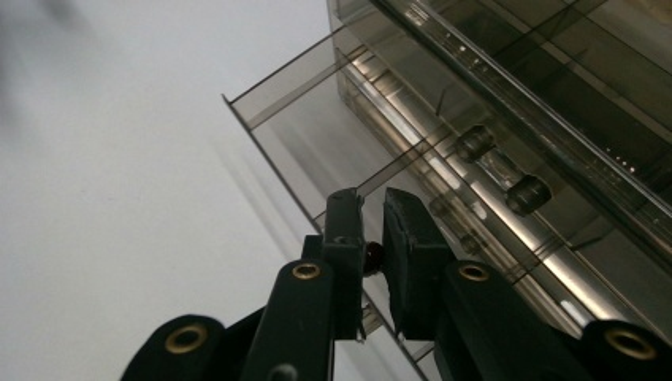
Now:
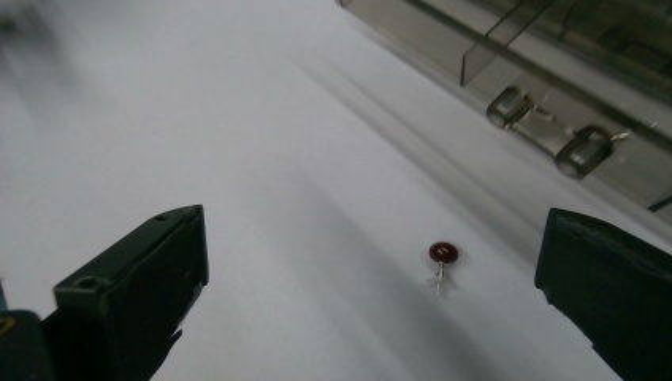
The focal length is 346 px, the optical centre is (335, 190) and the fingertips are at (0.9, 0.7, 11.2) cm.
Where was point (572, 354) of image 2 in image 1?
out of view
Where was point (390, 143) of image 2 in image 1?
[275, 243]
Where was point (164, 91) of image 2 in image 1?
[97, 150]
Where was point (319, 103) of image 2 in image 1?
[227, 194]
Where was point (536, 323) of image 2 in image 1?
out of view
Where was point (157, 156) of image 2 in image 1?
[82, 215]
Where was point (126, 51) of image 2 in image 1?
[66, 98]
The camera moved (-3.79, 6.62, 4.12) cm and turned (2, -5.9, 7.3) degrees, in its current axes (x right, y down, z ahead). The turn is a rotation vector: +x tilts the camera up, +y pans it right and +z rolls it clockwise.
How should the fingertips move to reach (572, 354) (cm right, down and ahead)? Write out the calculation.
Match in image 1: out of view, so can't triangulate
Depth by eye: about 11.8 cm
Right of the camera: about 8.2 cm
Down from the camera: about 5.7 cm
From the fingertips = (right, down, depth) - fingertips = (8.2, 5.7, 11.8) - (0.9, 0.7, 11.2) = (7.3, 5.0, 0.6) cm
Between the fingers? no
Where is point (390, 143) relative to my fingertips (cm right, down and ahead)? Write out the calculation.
Match in image 1: (275, 243)
Lens distortion: small
With the camera's turn undone = (275, 243) rotated by (-2, 5.9, -7.3) degrees = (319, 260)
Shift in y = 260 - 143 = 117 px
Pixels from centre = 260 - 190 = 70 px
Depth = (focal length * move down - pixels from centre * move ahead) / shift = (346 * 6.62 - 70 * 4.12) / 117 = (2290.52 - 288.4) / 117 = 2002.12 / 117 = 17.1 cm
Right of the camera = (x - centre x) * depth / focal length = (390 - 335) * 17.1 / 346 = 2.7 cm
Down from the camera = (y - centre y) * depth / focal length = (143 - 190) * 17.1 / 346 = -2.3 cm
From the fingertips = (right, down, depth) - fingertips = (2.7, -2.3, 17.1) - (0.9, 0.7, 11.2) = (1.8, -3.0, 5.9) cm
Between the fingers? no
